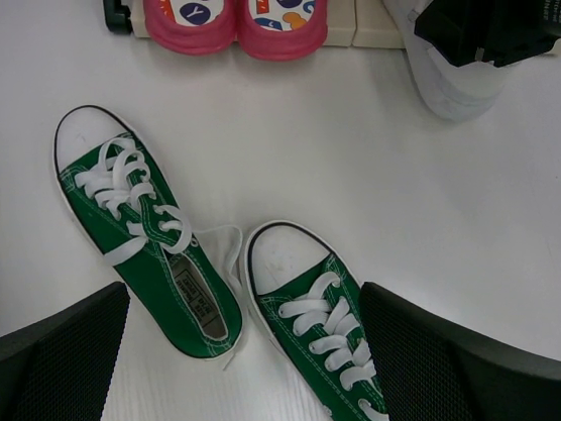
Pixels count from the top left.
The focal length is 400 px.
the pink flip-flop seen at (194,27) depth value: 34.2 cm
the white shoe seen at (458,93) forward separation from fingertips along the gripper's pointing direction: 24.9 cm
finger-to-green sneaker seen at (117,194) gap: 19.3 cm
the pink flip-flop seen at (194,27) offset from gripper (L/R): Left: 4.5 cm
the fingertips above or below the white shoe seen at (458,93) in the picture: Below
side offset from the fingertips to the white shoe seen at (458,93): Right: 19.2 cm
